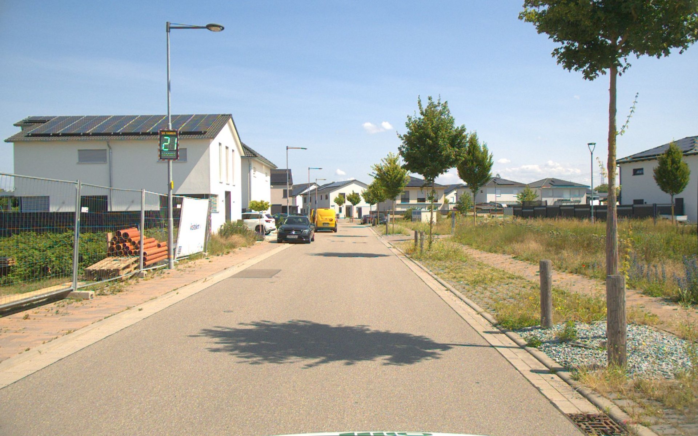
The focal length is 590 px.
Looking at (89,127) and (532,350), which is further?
(89,127)

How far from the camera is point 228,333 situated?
7.60m

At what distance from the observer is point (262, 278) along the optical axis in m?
14.3

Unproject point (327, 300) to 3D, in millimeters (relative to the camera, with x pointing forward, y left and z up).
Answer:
(10632, 504, -1482)

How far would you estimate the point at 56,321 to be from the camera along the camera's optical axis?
8.30 metres

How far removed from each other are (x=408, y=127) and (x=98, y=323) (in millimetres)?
15663

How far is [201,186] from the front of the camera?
33125mm

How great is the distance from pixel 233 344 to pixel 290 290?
5118 millimetres

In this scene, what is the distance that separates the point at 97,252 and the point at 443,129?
1604cm

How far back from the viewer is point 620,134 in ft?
22.1

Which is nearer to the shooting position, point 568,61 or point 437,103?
point 568,61

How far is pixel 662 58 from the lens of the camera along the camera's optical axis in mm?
6476

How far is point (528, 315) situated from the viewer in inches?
324

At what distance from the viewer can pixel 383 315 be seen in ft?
29.5

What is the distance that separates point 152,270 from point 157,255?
39cm

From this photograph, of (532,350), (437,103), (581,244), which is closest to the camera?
(532,350)

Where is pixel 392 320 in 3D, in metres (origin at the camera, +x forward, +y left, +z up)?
(8.58, -0.55, -1.48)

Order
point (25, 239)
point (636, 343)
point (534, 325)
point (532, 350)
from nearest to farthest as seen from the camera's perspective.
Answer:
point (636, 343) < point (532, 350) < point (534, 325) < point (25, 239)

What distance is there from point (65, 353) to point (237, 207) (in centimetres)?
3471

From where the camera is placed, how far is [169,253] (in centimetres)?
1611

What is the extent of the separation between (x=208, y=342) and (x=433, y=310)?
155 inches

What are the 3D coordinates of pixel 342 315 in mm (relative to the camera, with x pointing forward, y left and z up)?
(9029, 191, -1479)

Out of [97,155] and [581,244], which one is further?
[97,155]
